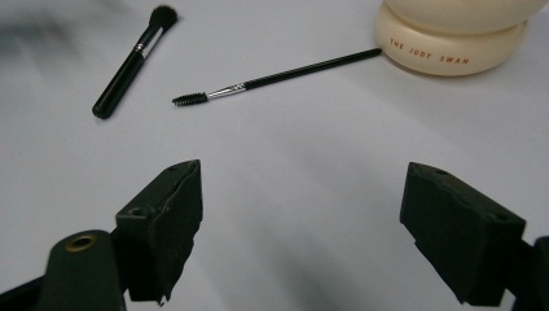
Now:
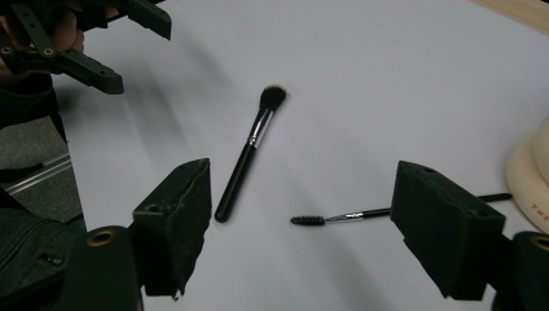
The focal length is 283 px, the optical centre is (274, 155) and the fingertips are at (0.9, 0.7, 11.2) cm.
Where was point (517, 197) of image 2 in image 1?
[385, 49]
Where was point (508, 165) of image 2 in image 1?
[377, 27]
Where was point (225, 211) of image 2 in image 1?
[105, 106]
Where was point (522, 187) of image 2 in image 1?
[387, 34]
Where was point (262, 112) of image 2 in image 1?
[152, 26]
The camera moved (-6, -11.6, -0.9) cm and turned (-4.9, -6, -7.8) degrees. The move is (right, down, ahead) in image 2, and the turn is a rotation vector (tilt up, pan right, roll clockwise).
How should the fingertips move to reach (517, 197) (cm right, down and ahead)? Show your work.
In image 1: (385, 49)
Lens distortion: small
Without the rotation = (385, 49) rotated by (4.9, 6, 7.8) degrees = (442, 34)
Disparity in y = 34 - 197 = -163 px
Pixels from centre = 34 - 155 = -121 px
Depth = (focal length · move down - pixels from centre · move ahead) / disparity = (283 · (-11.6) - (-121) · (-0.9)) / (-163) = (-3282.8 - 108.9) / (-163) = -3391.7 / (-163) = 20.8 cm
Right of the camera ≈ 18.1 cm
Down from the camera ≈ 3.1 cm
Offset = (right, down, depth) - fingertips = (18.1, 3.1, 20.8) - (0.9, 0.7, 11.2) = (17.2, 2.4, 9.6) cm
If I closed now, would that point be between the fingertips? no
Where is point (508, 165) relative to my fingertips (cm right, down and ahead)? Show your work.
In image 1: (377, 27)
Lens distortion: small
Without the rotation = (377, 27) rotated by (4.9, 6, 7.8) degrees = (437, 8)
Disparity in y = 8 - 165 = -157 px
Pixels from centre = 8 - 155 = -147 px
Depth = (focal length · move down - pixels from centre · move ahead) / disparity = (283 · (-11.6) - (-147) · (-0.9)) / (-157) = (-3282.8 - 132.3) / (-157) = -3415.1 / (-157) = 21.8 cm
Right of the camera ≈ 18.3 cm
Down from the camera ≈ 0.8 cm
Offset = (right, down, depth) - fingertips = (18.3, 0.8, 21.8) - (0.9, 0.7, 11.2) = (17.4, 0.1, 10.6) cm
If I closed now, would that point be between the fingertips? no
